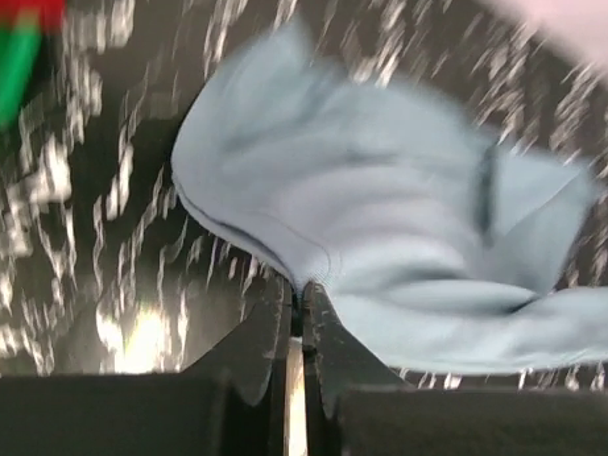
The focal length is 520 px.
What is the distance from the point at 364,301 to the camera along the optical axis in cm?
50.7

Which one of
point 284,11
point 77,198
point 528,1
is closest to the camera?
point 77,198

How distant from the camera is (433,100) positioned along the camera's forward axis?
0.63m

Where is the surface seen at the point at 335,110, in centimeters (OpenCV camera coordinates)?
(3.4, -12.8, 56.0)

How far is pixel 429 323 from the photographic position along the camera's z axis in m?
0.51

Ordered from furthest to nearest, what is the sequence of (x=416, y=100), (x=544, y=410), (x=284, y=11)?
(x=416, y=100)
(x=284, y=11)
(x=544, y=410)

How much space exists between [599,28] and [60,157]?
684 mm

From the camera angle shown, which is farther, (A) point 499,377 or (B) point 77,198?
(A) point 499,377

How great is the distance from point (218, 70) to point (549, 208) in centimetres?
47.0

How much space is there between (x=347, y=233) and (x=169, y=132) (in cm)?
19.8

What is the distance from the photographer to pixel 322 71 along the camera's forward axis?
1.829 ft

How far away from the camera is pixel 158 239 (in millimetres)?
462

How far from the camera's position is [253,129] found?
1.694ft

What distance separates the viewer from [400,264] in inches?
20.77

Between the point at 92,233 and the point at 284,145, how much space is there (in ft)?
0.66

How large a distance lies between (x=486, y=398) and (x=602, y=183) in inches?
33.97

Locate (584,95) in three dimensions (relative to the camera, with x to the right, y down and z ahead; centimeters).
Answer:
(42.7, -20.2, 77.4)

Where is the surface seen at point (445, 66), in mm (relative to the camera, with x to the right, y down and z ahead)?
(177, -203, 644)

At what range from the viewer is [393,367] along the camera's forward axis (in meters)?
0.09

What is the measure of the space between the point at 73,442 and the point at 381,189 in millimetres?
540

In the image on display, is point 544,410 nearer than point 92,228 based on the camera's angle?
Yes

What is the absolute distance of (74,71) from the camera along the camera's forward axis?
442mm

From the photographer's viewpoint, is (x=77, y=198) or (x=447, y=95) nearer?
(x=77, y=198)
